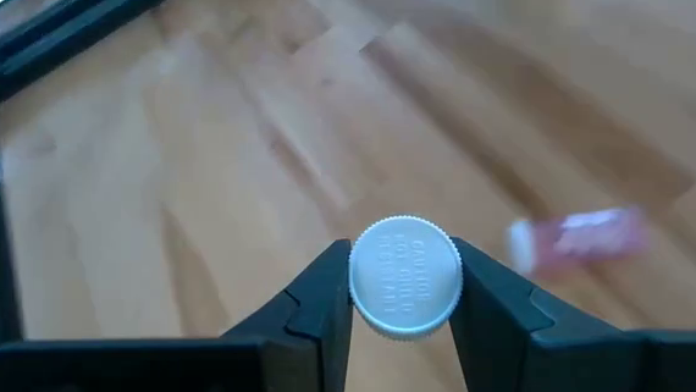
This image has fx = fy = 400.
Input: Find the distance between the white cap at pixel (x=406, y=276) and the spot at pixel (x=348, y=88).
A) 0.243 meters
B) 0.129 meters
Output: A
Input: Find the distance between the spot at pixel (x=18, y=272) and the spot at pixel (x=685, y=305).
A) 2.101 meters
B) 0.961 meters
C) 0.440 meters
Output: C
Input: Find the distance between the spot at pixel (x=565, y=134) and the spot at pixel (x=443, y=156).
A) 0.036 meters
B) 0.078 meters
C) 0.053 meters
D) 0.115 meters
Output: B
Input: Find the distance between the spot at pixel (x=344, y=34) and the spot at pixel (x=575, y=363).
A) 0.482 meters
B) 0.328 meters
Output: B
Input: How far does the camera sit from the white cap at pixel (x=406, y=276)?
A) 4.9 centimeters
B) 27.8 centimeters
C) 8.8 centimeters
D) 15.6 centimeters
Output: C
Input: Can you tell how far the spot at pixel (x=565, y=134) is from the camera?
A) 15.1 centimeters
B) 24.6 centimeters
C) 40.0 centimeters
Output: B
